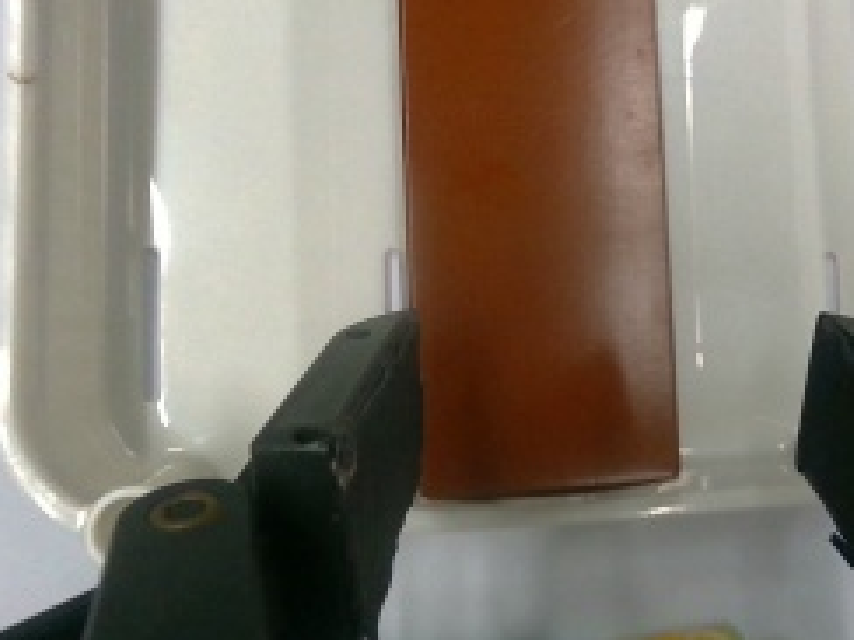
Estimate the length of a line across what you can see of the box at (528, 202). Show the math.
Physical span ≈ 4.7 cm
Endpoints: (409, 209), (664, 196)
Span in the image = sqrt((664 - 409)^2 + (209 - 196)^2) = 255 px
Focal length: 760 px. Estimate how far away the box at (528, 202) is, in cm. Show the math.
Distance = focal length * physical span / span in the image = 760 * 4.7 / 255 = 14.0 cm
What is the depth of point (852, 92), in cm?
20.8
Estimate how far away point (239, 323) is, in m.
0.178
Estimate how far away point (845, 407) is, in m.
0.087
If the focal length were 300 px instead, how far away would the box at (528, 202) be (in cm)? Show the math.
Distance = focal length * physical span / span in the image = 300 * 4.7 / 255 = 5.5 cm
